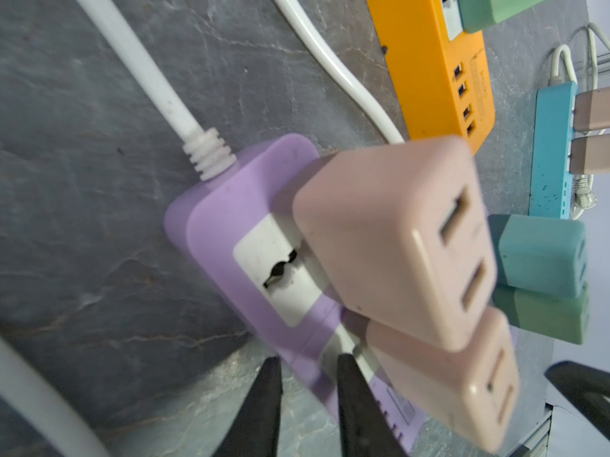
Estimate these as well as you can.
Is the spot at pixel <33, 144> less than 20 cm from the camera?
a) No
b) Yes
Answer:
b
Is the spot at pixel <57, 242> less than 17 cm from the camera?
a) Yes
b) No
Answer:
a
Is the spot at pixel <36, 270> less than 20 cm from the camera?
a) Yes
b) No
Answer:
a
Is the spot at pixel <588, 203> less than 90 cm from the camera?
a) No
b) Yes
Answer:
b
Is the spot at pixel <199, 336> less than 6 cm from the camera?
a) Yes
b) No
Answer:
b
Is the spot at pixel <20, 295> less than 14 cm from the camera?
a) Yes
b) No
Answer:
a
